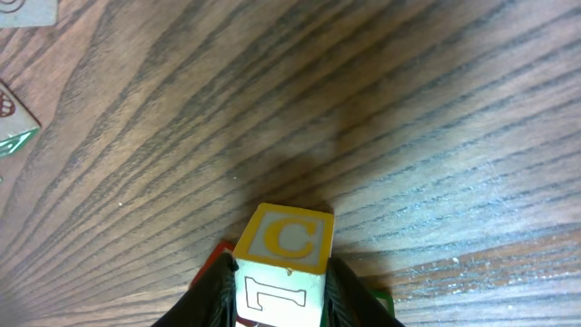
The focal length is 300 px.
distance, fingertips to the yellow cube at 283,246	0.8 centimetres.
